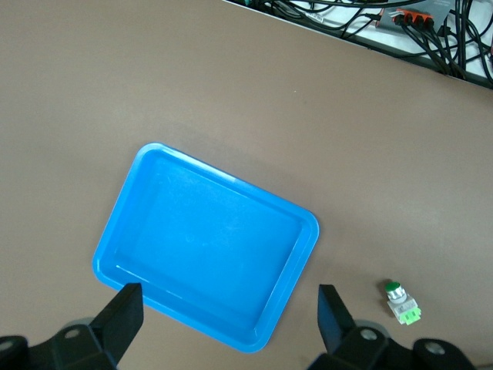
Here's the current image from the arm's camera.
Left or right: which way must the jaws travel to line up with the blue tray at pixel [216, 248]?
left
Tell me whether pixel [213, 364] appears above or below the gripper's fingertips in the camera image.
below
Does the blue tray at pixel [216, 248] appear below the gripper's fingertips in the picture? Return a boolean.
false
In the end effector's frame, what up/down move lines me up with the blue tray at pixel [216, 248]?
75 millimetres down
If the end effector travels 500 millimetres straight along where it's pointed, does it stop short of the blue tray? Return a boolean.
false
